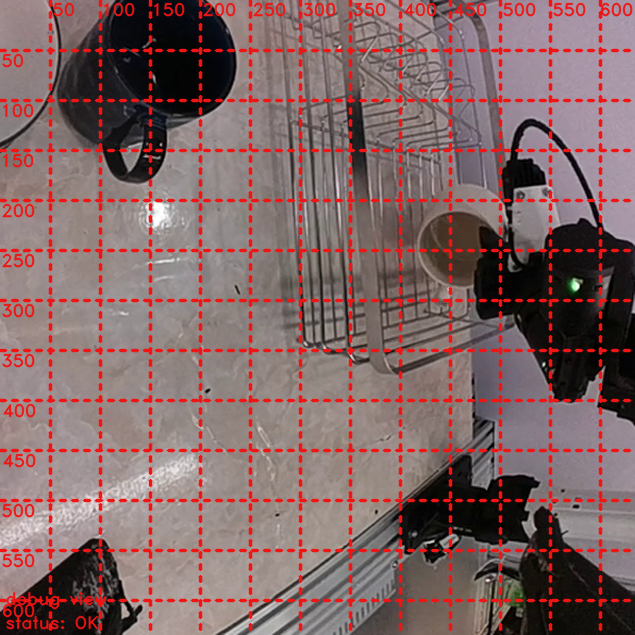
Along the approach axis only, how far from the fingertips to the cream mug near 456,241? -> About 41.4 centimetres
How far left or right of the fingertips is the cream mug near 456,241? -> 15.0 centimetres right
